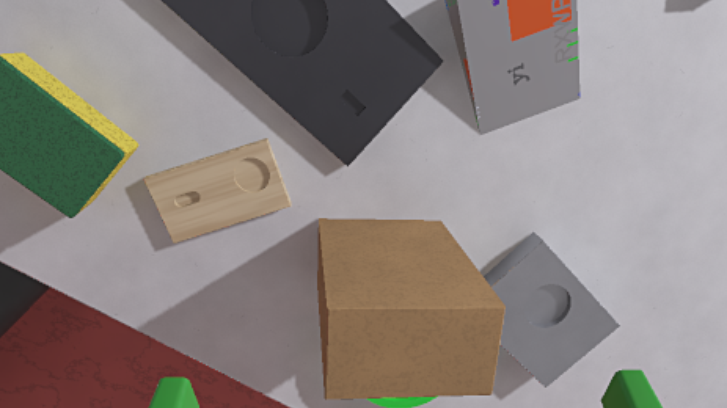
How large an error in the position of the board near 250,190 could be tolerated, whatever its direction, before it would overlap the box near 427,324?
about 2.2 centimetres
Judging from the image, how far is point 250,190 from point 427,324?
about 17.7 centimetres
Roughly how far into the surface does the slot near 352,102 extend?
about 0.3 centimetres
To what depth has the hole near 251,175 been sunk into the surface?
about 0.3 centimetres
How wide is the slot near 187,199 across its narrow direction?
about 0.8 centimetres
